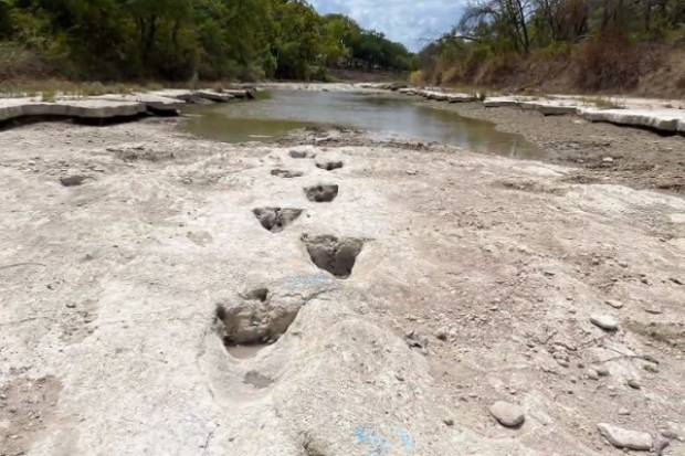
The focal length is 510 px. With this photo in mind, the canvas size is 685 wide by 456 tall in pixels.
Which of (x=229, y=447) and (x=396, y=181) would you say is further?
(x=396, y=181)

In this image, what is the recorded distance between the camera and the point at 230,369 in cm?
246

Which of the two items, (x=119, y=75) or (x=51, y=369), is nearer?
(x=51, y=369)

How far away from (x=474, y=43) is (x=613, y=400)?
3294 centimetres

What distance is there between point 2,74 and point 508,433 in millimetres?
18189

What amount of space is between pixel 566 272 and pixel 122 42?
80.6 feet

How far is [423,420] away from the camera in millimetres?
2062

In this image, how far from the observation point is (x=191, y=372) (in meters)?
2.29

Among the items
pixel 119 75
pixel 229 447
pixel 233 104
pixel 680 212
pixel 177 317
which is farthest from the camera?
pixel 119 75

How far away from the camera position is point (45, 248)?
11.4ft

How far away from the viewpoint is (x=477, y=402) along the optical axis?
2.24 meters

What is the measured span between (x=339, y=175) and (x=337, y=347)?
364 cm

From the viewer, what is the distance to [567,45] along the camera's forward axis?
2223 cm

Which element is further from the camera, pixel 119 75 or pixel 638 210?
pixel 119 75

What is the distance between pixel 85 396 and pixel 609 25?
23579 millimetres

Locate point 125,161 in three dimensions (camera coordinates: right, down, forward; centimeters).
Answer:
(-260, -79, 612)

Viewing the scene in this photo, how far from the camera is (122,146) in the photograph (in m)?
7.01

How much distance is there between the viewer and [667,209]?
5.02 metres

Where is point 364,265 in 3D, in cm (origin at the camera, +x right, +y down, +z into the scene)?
(15, 26, 358)

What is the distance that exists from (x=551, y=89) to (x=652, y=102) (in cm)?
776

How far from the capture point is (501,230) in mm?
4301

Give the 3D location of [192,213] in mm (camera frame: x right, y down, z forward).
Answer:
(-1279, -123, 4371)

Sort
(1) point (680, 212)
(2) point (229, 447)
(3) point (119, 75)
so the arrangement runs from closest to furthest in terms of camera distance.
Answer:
(2) point (229, 447)
(1) point (680, 212)
(3) point (119, 75)
